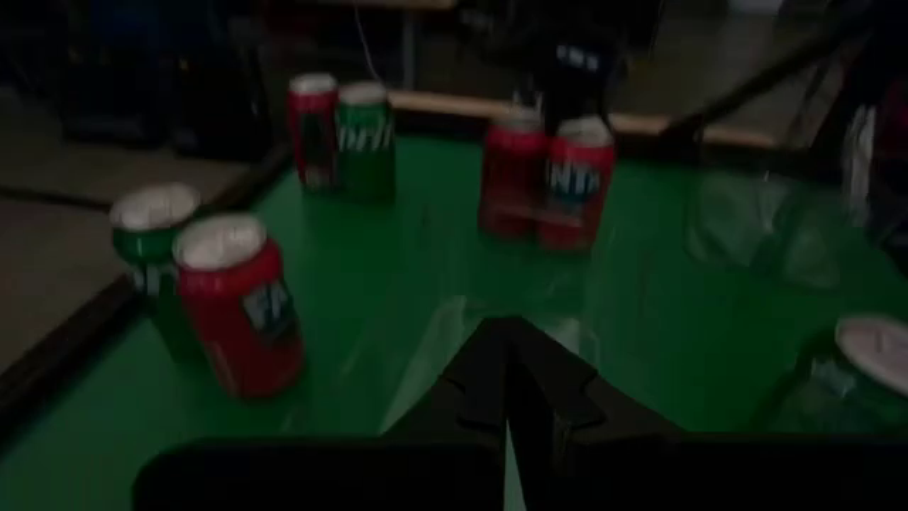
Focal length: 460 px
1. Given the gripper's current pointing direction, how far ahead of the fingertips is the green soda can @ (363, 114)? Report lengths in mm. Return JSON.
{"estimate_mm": 418}
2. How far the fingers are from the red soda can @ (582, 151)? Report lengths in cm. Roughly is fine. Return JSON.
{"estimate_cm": 35}
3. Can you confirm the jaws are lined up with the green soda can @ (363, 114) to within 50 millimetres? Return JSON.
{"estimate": false}
